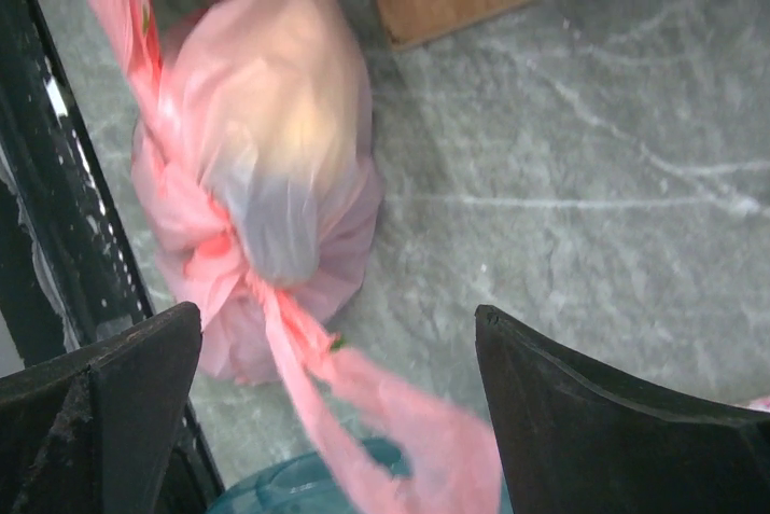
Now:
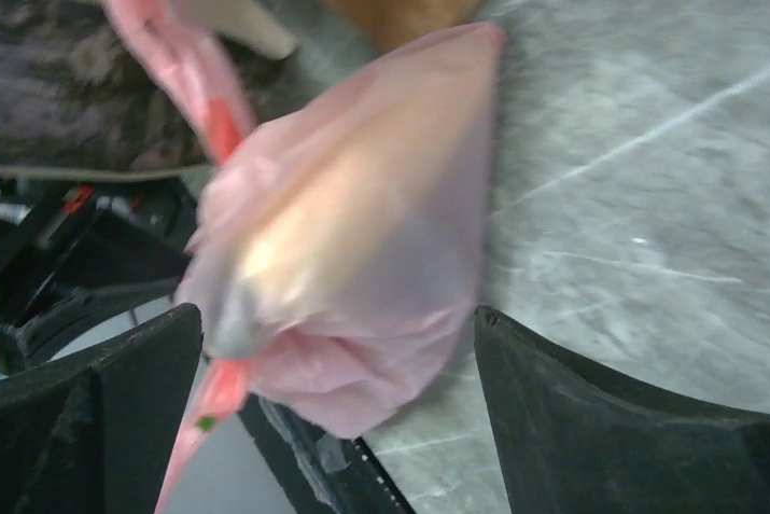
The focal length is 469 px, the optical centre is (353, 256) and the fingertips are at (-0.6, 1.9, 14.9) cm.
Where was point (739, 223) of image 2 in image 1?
[540, 284]
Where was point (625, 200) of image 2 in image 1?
[489, 237]
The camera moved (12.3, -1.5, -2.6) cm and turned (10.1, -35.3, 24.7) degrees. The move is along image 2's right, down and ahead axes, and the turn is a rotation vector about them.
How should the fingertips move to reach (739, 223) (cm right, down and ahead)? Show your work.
Same point in image 1: (540, 284)
Lens distortion: small
Corrected for the turn = (540, 284) rotated by (-10.1, 35.3, -24.7) degrees = (1084, 184)
Shift in x = 1084 − 739 = 345 px
Pixels from centre = 1084 − 353 = 731 px
Depth = (focal length × move right − pixels from centre × move ahead) / shift = (469 × 12.3 − 731 × (-2.6)) / 345 = (5768.7 − (-1900.6)) / 345 = 7669.3 / 345 = 22.2 cm
Right of the camera ≈ 18.6 cm
Down from the camera ≈ -1.6 cm
From the fingertips = (right, down, depth) − fingertips = (18.6, -1.6, 22.2) − (-0.6, 1.9, 14.9) = (19.2, -3.5, 7.3) cm
Is that point where the fingertips would close? no
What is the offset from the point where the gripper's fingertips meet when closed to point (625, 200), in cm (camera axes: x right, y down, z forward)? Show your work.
Same point in image 1: (489, 237)
Lens distortion: small
Corrected for the turn = (489, 237) rotated by (-10.1, 35.3, -24.7) degrees = (911, 163)
Shift in x = 911 − 625 = 286 px
Pixels from centre = 911 − 353 = 558 px
Depth = (focal length × move right − pixels from centre × move ahead) / shift = (469 × 12.3 − 558 × (-2.6)) / 286 = (5768.7 − (-1450.8)) / 286 = 7219.5 / 286 = 25.2 cm
Right of the camera ≈ 14.8 cm
Down from the camera ≈ -3.0 cm
From the fingertips = (right, down, depth) − fingertips = (14.8, -3.0, 25.2) − (-0.6, 1.9, 14.9) = (15.4, -4.9, 10.3) cm
Is that point where the fingertips would close? no
